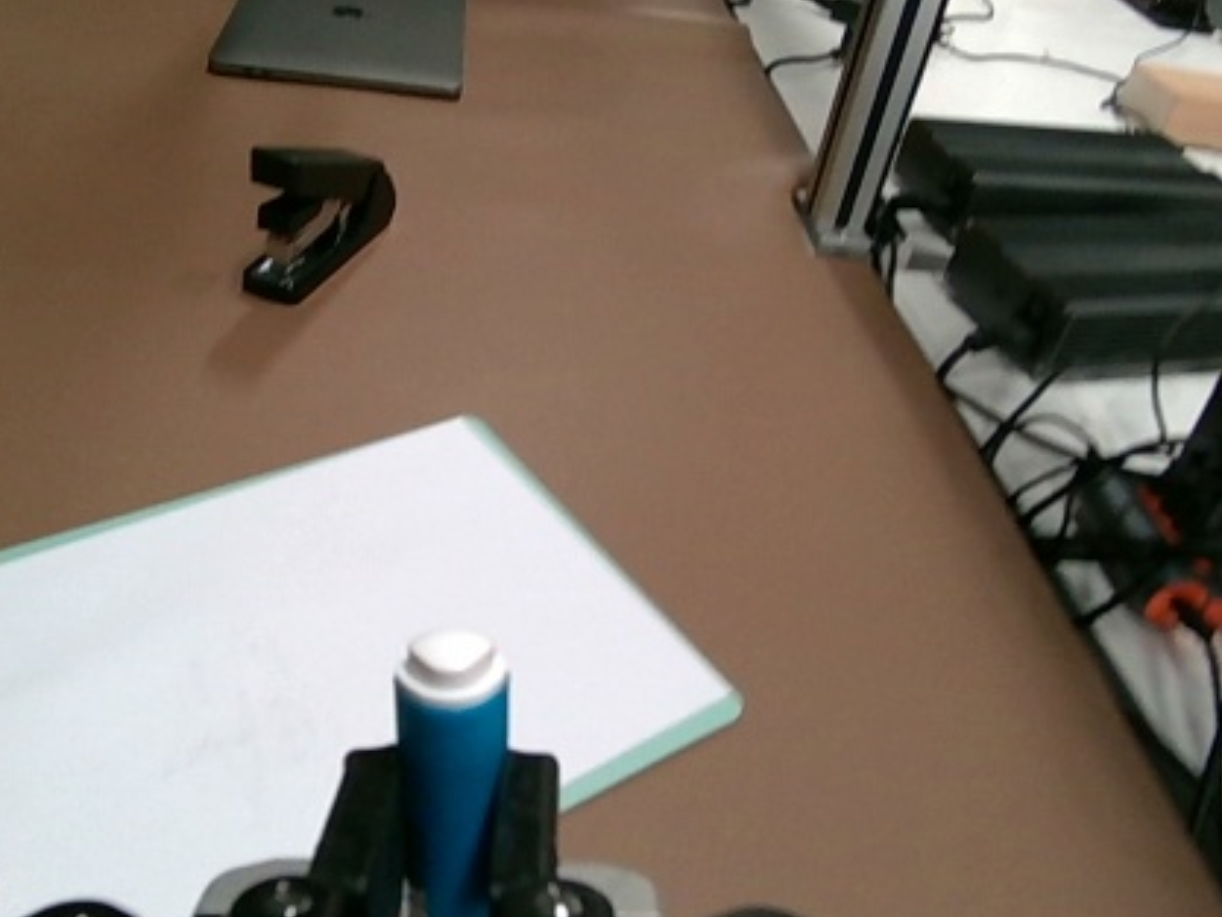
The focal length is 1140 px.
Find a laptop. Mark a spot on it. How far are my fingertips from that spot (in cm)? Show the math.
Where the fingertips would meet: pixel (457, 828), depth ≈ 16.4 cm
Laptop: pixel (312, 21), depth ≈ 102.1 cm
Forward = object depth - fingertip depth = 102.1 - 16.4 = 85.7 cm
Right of the fingertips ≈ -18.8 cm
Down from the fingertips ≈ -41.5 cm
Straight-line distance = √(forward² + right² + down²) = √(85.7² + (-18.8)² + (-41.5)²) = 97.1 cm
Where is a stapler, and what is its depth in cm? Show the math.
Location: (332, 206)
Edges: (315, 287), (325, 150)
Apparent size = √((325 - 315)² + (287 - 150)²) = 137 px
Real size ≈ 8.3 cm
Distance from the camera = focal length · real size / apparent size = 1140 · 8.3 / 137 = 69.1 cm
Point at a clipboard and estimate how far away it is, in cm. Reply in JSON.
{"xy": [109, 710], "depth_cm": 42.6}
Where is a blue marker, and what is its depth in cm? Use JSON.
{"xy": [449, 681], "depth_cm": 14.3}
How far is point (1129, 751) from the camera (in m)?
0.483
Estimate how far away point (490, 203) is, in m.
0.812
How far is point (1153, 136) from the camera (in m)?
0.963
